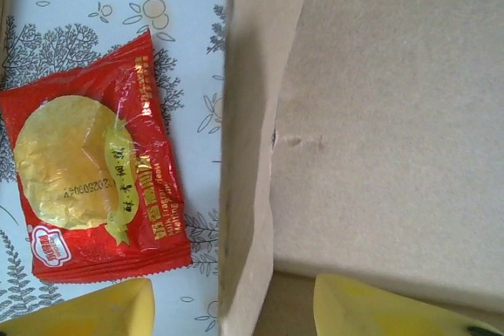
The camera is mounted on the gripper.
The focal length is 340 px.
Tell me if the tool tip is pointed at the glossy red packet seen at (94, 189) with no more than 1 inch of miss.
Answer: No.
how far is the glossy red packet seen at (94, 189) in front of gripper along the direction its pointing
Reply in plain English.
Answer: Estimated 2.5 inches.
